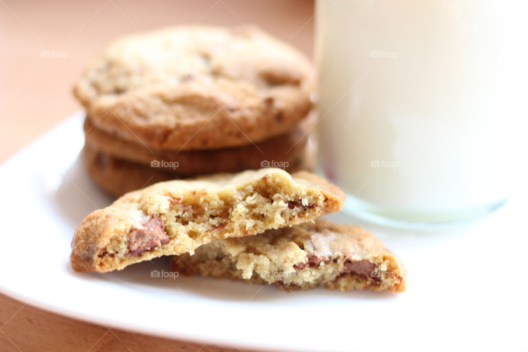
the stack of cookie at pixel (194, 106) actual length:
7.4 cm
the chocolate chip at pixel (147, 236) camera distance:
22.7 cm
longest side of the broken cookie half at pixel (198, 214):
7.2 cm
length estimate for the chocolate chip at pixel (147, 236):
1.1 cm
